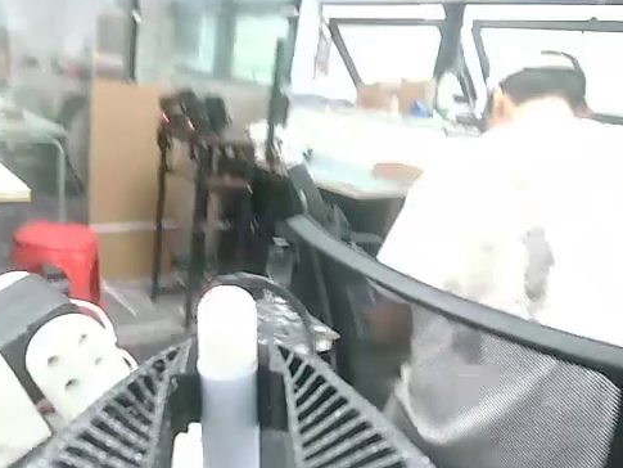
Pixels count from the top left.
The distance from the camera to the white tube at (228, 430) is 12.2 cm.
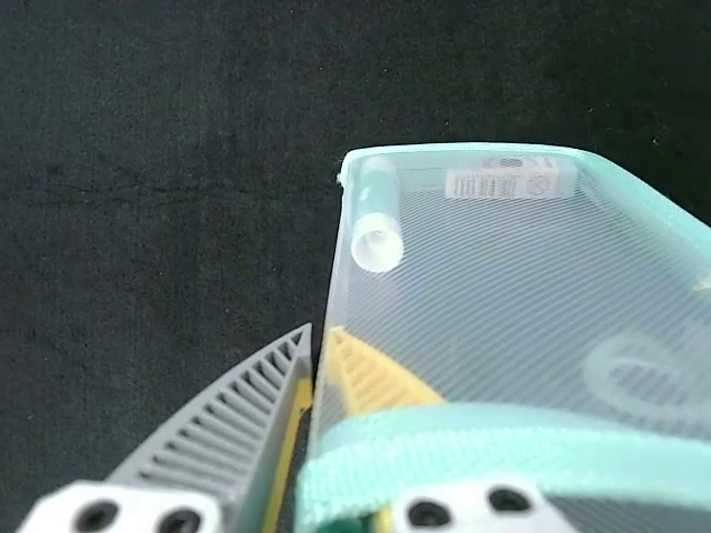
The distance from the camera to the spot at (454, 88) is 23.4 cm.
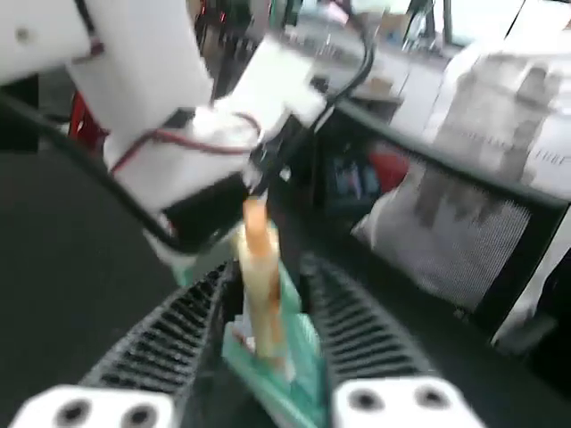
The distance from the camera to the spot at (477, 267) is 66.1 cm.
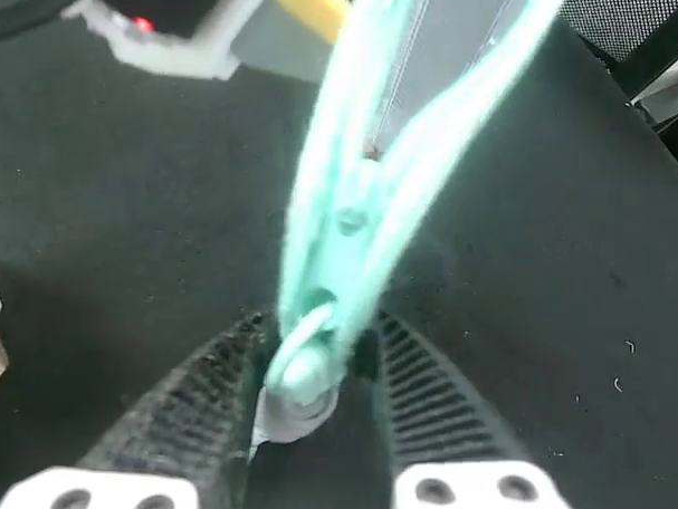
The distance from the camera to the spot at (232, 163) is 30.8 cm.
